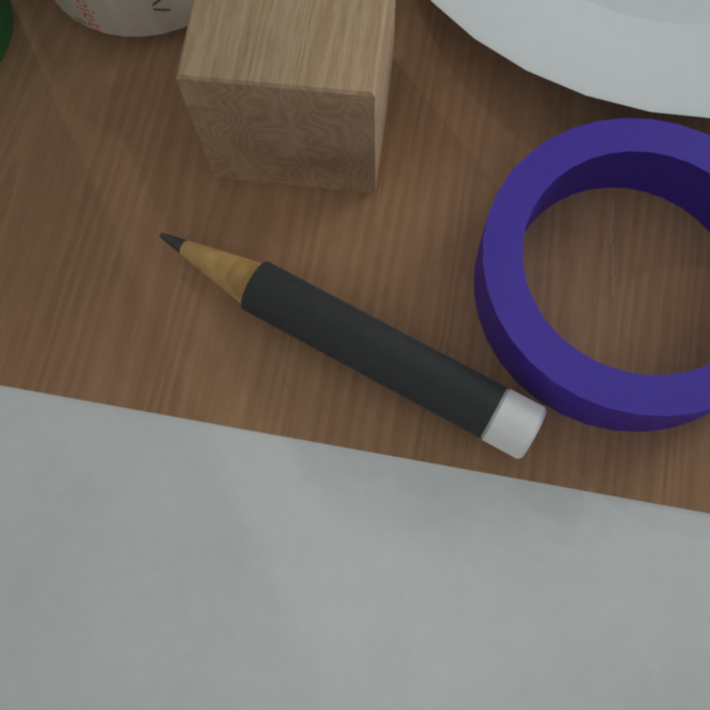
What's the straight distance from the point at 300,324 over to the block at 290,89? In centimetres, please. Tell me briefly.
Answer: Approximately 7.1 centimeters.
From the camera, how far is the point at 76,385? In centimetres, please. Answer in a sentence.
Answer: I'd say 26.1 centimeters.
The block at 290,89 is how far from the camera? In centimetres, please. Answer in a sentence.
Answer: I'd estimate 22.4 centimeters.
